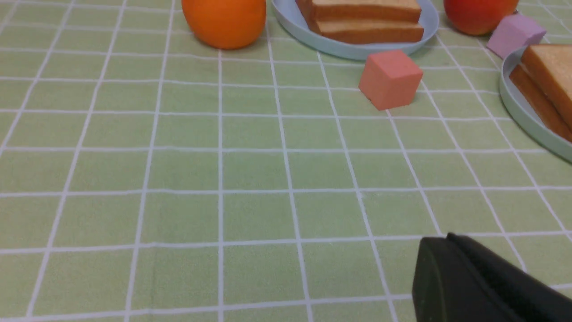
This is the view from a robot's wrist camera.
Q: How far away does the surface at (x=249, y=59) sit from the point where this was shot?
Options: 0.257 m | 0.120 m | 0.376 m | 0.176 m
A: 0.376 m
Q: How far away does the surface at (x=269, y=152) sit from the point where this was shot?
Options: 0.294 m | 0.482 m
A: 0.294 m
Q: How far away does the surface at (x=440, y=298) sit from the point where this was shot?
Options: 0.093 m | 0.428 m | 0.258 m | 0.155 m
A: 0.093 m
Q: How far away does the surface at (x=254, y=188) sit from the point where this was shot?
Options: 0.127 m | 0.184 m | 0.268 m | 0.390 m
A: 0.268 m
Q: How far away does the surface at (x=190, y=243) sit from the point where this was shot?
Options: 0.060 m | 0.149 m | 0.234 m | 0.095 m
A: 0.234 m
Q: How far away does the surface at (x=523, y=300) sit from the point where this was shot?
Options: 0.116 m | 0.081 m | 0.040 m | 0.057 m
A: 0.081 m
Q: Depth of the surface at (x=177, y=289) from the viewer?
Options: 0.056 m | 0.109 m | 0.213 m | 0.418 m
A: 0.213 m
